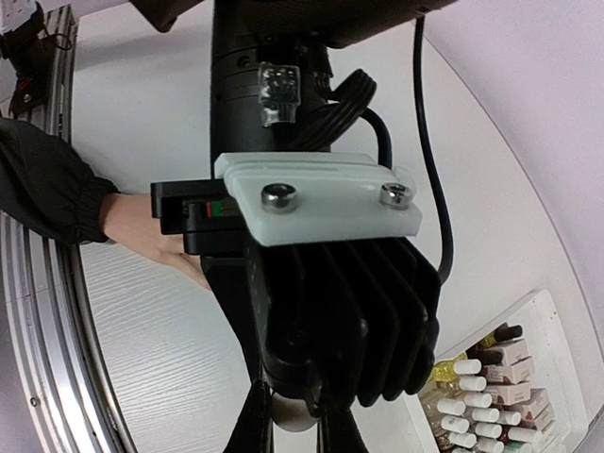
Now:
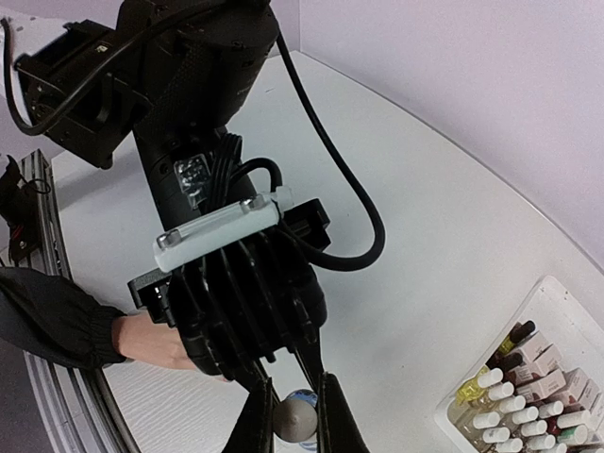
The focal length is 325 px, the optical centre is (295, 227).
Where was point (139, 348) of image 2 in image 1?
[125, 232]
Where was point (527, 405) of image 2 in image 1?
[491, 405]
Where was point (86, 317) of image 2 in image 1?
[77, 186]
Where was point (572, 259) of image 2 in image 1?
[567, 283]
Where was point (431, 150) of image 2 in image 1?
[473, 125]
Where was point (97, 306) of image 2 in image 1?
[92, 176]
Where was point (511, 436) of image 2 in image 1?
[468, 430]
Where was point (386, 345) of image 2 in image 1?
hidden
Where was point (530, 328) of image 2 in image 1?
[517, 333]
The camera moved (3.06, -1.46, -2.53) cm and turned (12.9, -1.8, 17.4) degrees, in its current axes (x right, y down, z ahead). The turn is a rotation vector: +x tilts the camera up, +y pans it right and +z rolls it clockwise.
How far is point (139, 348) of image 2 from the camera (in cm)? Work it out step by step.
In image 1: (125, 232)
Lens distortion: too large to triangulate
Depth ≈ 32.6 cm
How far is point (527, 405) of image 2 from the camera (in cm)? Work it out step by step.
In image 1: (491, 405)
Lens distortion: too large to triangulate
Depth ≈ 27.1 cm
